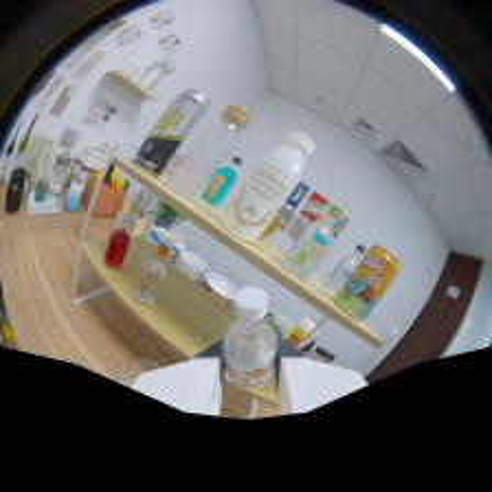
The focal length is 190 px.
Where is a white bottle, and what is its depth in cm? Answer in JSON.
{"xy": [266, 189], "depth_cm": 20.1}
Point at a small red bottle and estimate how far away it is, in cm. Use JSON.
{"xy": [119, 244], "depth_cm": 25.6}
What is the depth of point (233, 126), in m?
0.212
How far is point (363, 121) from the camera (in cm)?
136.0
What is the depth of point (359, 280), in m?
0.206
